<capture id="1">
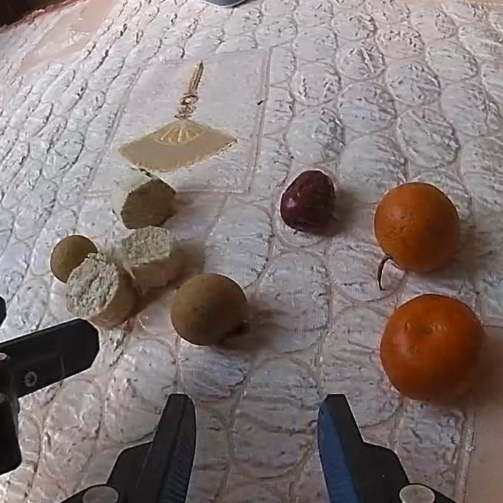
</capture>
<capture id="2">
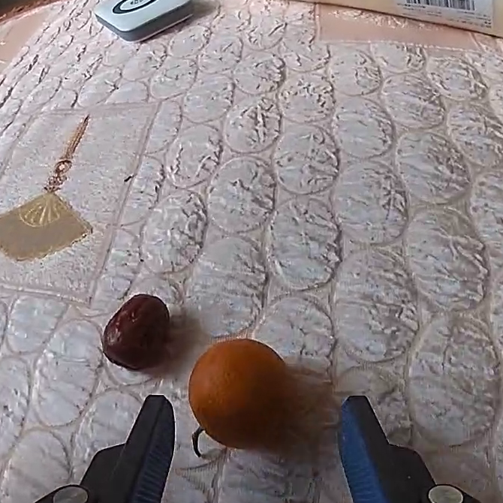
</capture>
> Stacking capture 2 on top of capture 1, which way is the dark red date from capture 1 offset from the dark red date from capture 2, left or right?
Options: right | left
right
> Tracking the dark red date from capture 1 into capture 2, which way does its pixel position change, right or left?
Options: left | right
left
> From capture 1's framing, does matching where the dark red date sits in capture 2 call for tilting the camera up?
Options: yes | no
yes
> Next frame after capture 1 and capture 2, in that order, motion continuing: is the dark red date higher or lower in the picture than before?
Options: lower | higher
lower
